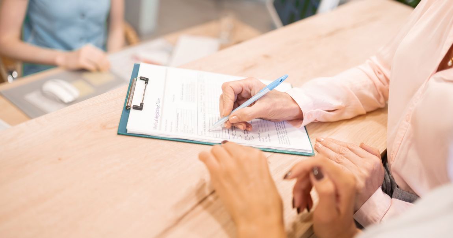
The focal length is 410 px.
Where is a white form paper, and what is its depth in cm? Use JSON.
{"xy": [200, 111], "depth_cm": 60.6}
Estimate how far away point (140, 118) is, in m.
0.566
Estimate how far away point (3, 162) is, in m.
0.494
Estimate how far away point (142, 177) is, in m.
0.507
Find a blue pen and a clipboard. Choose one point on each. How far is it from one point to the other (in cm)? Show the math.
Blue pen: at (251, 100), depth: about 58.5 cm
Clipboard: at (141, 105), depth: about 58.0 cm
Gap across the image: about 15.8 cm
Depth gap = 58.5 - 58.0 = 0.5 cm
Total distance = sqrt(gap across the image^2 + depth gap^2) = sqrt(15.8^2 + 0.5^2) = 15.8 cm
